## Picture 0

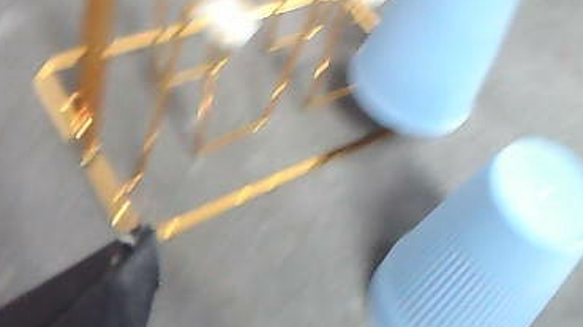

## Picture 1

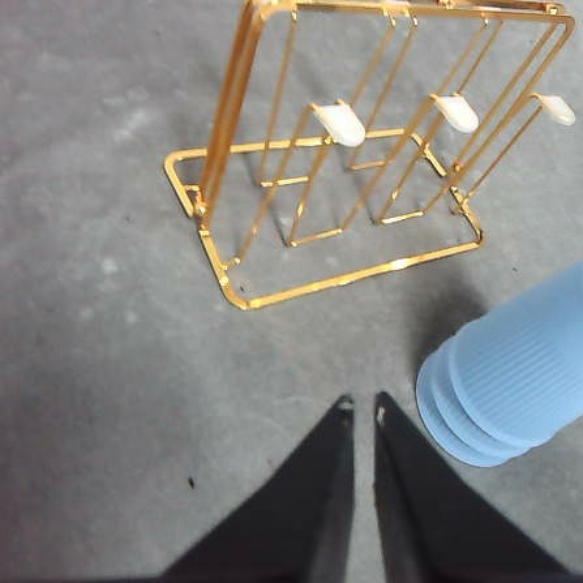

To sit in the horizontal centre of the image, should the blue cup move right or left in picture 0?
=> Left.
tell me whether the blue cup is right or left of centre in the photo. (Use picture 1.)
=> Right.
